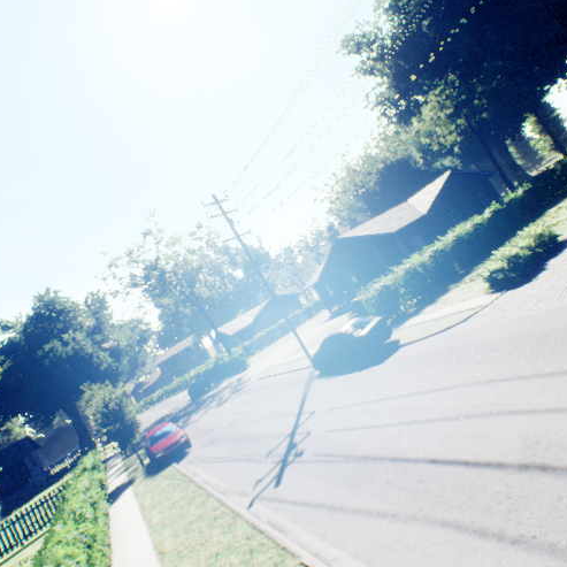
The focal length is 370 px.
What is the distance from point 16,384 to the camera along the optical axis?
50475 millimetres

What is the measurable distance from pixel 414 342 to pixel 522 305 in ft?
13.3

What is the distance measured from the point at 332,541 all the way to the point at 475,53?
48.4 meters

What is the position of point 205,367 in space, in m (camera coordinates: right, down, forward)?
(-11.66, 12.21, 54.22)

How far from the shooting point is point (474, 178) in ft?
118

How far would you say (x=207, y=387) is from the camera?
1736 inches

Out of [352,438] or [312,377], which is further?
[312,377]

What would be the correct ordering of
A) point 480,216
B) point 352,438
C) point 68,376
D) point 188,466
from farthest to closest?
1. point 68,376
2. point 480,216
3. point 188,466
4. point 352,438

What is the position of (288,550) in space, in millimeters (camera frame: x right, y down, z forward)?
(52, 4672, 6772)

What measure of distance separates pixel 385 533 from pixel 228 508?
5100mm

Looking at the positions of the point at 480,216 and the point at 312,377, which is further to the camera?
the point at 480,216

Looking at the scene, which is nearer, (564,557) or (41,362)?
(564,557)

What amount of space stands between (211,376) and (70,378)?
22979 millimetres

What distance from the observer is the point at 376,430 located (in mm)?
9536

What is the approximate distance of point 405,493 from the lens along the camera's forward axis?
6.68m

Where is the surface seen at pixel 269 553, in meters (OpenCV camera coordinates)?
(-0.28, 4.88, 6.97)

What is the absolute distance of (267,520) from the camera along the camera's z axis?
330 inches

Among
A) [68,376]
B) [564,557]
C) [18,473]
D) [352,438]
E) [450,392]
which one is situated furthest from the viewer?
[68,376]

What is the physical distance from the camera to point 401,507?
6404mm

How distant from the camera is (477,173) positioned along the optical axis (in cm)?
3548

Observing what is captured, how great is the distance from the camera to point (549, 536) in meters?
4.61

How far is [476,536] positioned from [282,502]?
188 inches

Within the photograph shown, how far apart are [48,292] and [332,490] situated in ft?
227
